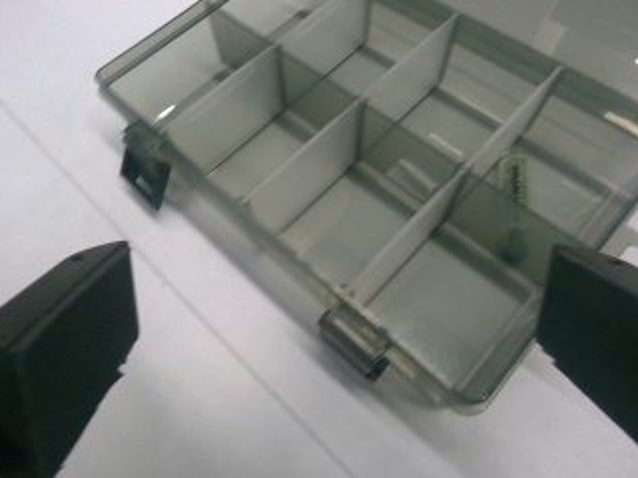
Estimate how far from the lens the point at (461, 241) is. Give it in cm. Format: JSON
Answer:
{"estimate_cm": 18.5}
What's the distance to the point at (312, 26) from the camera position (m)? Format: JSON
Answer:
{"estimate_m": 0.197}
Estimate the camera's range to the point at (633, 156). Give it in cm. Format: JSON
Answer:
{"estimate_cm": 19.9}
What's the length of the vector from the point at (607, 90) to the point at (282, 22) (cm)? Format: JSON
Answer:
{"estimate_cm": 16.8}
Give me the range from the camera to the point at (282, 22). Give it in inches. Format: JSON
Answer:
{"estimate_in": 9.8}
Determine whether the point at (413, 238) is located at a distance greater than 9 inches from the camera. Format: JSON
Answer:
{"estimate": false}
